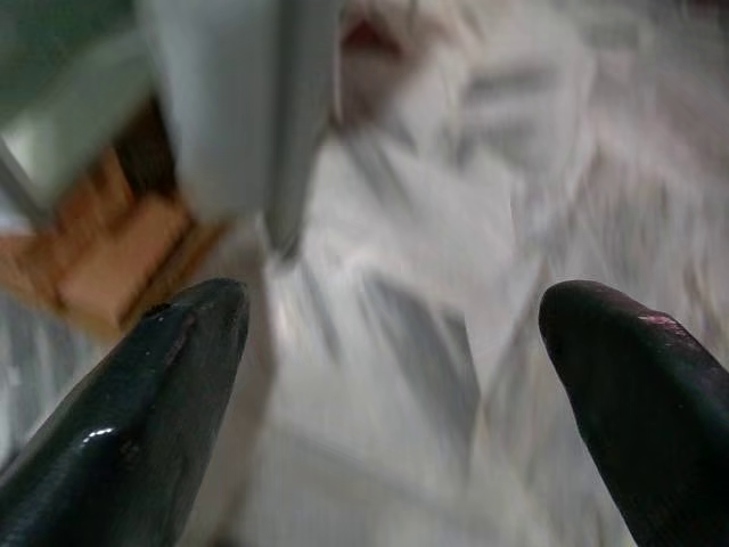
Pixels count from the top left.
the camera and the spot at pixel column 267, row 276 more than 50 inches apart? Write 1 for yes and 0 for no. 0
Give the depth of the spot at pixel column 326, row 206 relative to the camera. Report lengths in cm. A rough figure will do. The spot at pixel column 326, row 206 sits about 92 centimetres away.
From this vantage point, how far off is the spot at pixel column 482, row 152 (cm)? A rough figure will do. Depth: 108 centimetres.
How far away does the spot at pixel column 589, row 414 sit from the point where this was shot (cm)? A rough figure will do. About 8 centimetres from the camera.
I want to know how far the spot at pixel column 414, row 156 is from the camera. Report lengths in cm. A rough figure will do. Close to 102 centimetres.
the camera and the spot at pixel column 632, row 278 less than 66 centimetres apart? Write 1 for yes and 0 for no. 0
